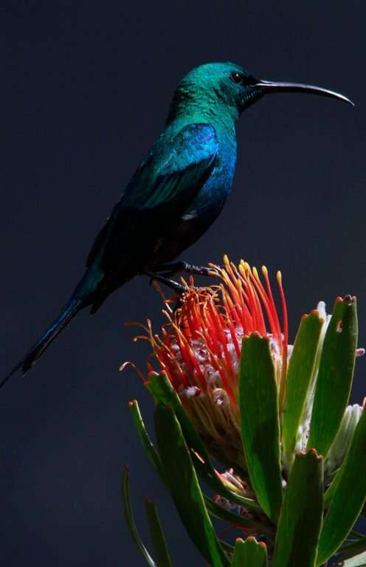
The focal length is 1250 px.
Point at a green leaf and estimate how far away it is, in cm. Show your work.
Location: (260, 422)
Opposite edges: (253, 335), (274, 521)
Size in pixels = sqrt((274 - 253)^2 + (521 - 335)^2) = 187 px
Real size: about 6.0 cm
Distance = focal length * real size / size in pixels = 1250 * 6.0 / 187 = 40.1 cm
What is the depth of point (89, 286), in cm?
56.4
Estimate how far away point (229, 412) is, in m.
0.43
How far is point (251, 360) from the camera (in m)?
0.40
